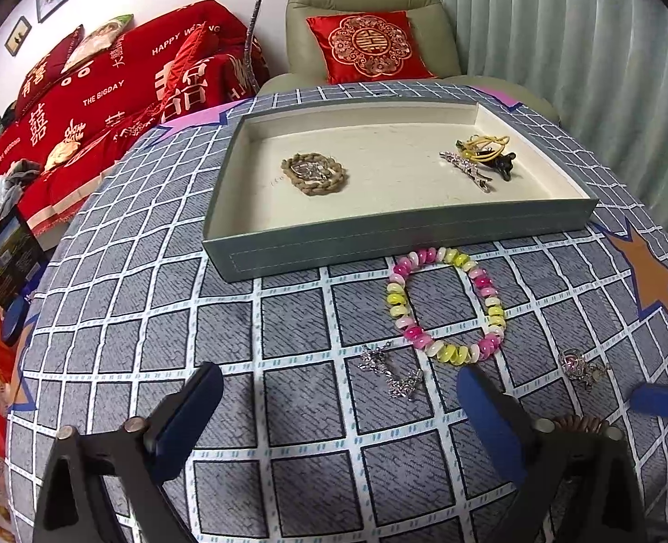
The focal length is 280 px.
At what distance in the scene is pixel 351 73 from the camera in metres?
0.84

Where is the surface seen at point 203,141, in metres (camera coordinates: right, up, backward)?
(-0.175, 0.176, -0.325)

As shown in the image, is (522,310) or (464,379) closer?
(464,379)

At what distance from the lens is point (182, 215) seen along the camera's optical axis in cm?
21.5

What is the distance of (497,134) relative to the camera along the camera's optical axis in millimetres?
267

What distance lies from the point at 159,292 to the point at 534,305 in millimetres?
236

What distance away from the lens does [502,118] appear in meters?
0.25

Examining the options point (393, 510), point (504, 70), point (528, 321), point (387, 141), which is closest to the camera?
point (393, 510)

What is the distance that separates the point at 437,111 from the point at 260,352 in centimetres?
32.6

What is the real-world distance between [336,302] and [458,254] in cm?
7.7

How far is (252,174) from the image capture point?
238 mm

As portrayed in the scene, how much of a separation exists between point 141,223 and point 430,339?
0.840ft

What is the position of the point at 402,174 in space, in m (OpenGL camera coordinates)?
(0.056, 0.081, -0.220)

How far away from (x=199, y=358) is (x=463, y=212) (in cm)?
16.4

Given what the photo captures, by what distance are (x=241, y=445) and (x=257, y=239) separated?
0.10 metres

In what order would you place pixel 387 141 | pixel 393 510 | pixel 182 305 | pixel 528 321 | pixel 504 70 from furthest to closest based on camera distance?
pixel 504 70 > pixel 387 141 > pixel 182 305 > pixel 528 321 > pixel 393 510

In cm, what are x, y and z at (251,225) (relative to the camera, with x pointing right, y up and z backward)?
(-5.7, 3.3, -19.1)

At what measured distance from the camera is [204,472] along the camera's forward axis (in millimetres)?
95

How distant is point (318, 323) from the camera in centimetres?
14.3

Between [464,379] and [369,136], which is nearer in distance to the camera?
[464,379]

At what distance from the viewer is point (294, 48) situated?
3.032 ft

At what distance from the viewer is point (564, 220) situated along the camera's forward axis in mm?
162

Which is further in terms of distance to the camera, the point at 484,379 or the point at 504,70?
the point at 504,70
